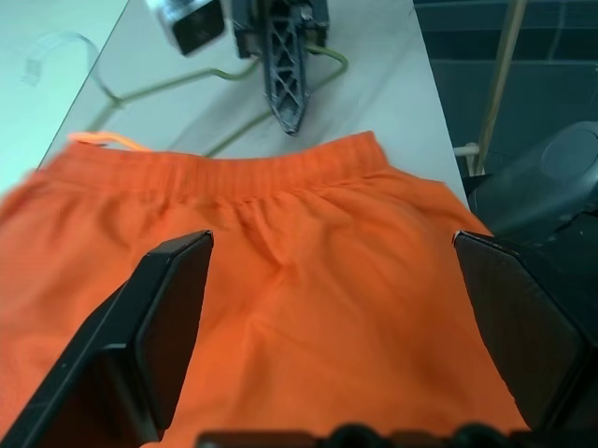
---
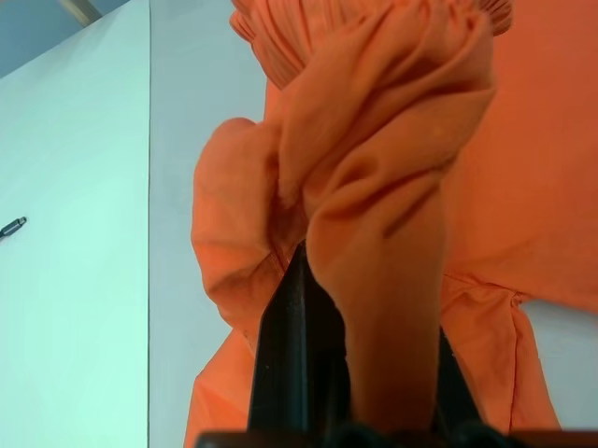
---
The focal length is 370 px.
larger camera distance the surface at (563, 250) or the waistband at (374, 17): the surface at (563, 250)
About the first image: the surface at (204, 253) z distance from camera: 97 mm
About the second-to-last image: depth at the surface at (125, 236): 258 mm
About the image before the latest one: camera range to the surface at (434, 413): 170 mm
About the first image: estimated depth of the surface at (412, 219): 220 mm
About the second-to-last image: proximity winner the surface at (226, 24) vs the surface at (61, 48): the surface at (226, 24)
